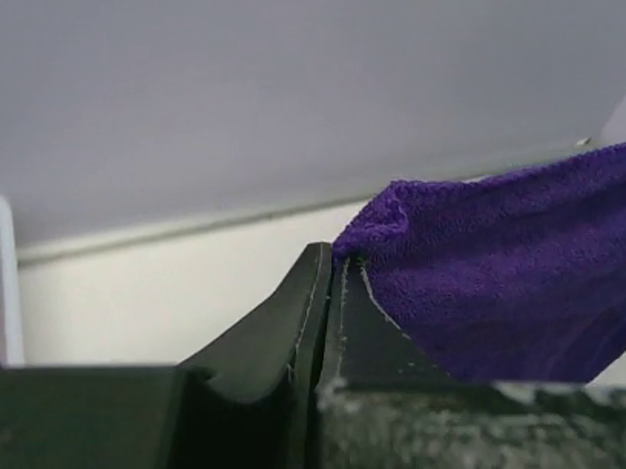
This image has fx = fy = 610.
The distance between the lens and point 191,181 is 78 cm.
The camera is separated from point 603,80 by 90 cm.
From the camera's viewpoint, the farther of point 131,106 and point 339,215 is point 339,215.
